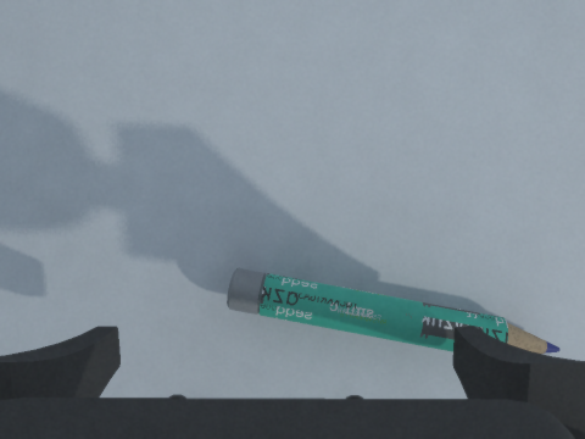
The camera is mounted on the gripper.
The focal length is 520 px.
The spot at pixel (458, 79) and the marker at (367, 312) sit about 7.9 cm from each other.
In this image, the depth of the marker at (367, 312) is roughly 16.4 cm.
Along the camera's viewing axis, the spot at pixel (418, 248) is 17.3 cm out.
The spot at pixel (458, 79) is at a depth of 16.2 cm.
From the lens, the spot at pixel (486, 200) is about 16.8 cm away.
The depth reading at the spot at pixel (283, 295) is 16.6 cm.
